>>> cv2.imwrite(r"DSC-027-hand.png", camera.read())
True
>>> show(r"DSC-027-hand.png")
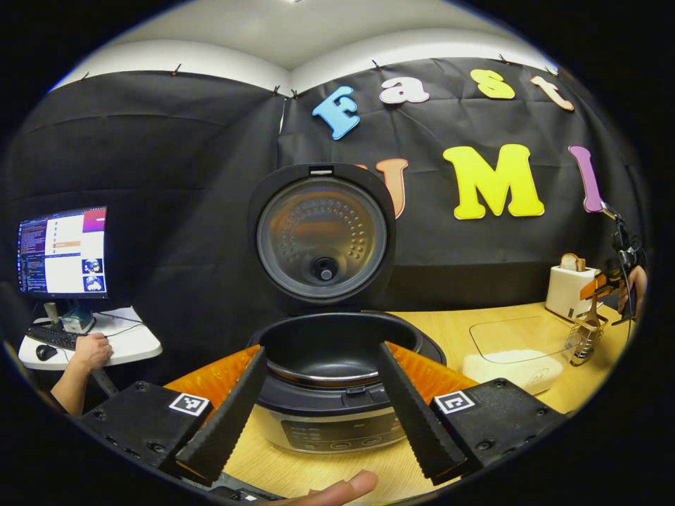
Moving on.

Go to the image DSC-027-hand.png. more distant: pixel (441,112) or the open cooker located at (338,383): Pixel (441,112).
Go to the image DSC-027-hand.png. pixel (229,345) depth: 755 mm.
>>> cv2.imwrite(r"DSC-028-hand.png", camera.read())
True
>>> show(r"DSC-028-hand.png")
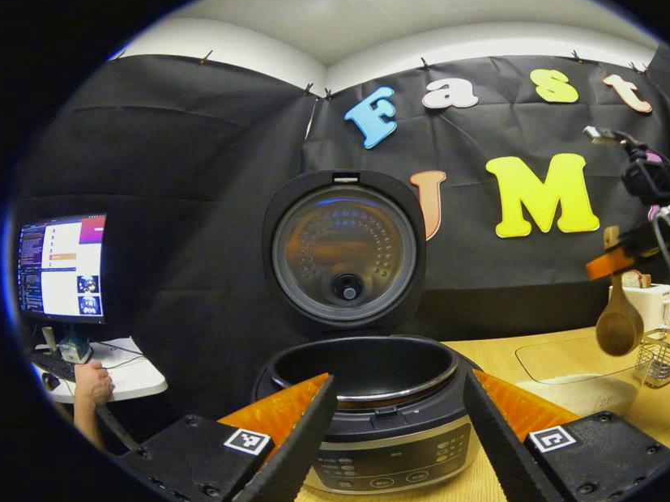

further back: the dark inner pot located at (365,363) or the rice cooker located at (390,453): The dark inner pot.
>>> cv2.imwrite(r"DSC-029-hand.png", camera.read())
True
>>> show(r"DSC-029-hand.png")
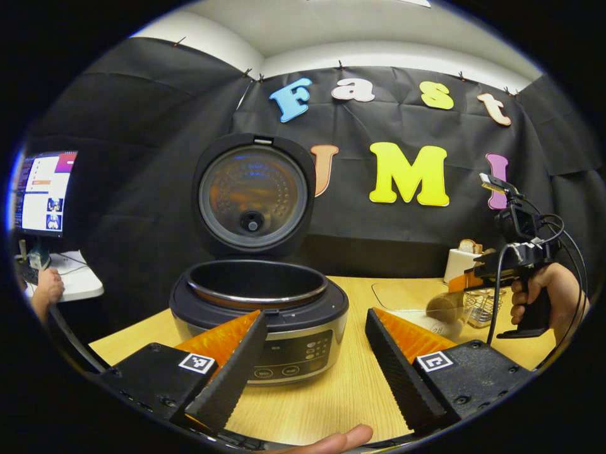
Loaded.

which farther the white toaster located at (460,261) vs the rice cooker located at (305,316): The white toaster.
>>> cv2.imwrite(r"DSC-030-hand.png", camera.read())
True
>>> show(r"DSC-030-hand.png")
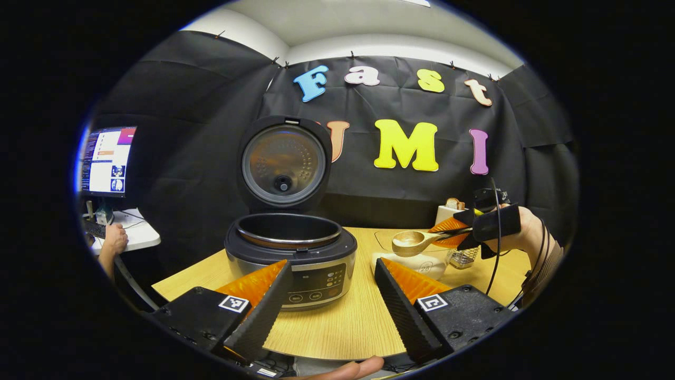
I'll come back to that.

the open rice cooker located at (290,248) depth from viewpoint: 188 mm.
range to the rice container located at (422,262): 272 mm.
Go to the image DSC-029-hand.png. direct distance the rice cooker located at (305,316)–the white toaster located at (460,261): 615 mm.
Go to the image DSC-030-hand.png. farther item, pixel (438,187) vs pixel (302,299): Pixel (438,187).
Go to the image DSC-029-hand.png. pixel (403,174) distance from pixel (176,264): 991 mm.
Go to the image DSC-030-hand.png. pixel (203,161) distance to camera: 620 mm.
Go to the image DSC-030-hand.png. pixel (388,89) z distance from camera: 705 mm.
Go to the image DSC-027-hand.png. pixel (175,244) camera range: 666 mm.
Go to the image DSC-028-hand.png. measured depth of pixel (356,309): 321 mm.
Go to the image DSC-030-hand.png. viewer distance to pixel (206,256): 622 mm.
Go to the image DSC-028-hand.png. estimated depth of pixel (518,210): 554 mm.
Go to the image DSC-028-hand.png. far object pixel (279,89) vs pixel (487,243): Pixel (279,89).
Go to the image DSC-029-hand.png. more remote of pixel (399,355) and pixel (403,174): Pixel (403,174).
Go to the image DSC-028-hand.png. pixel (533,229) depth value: 527 mm.
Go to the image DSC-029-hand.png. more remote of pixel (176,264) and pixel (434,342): Pixel (176,264).
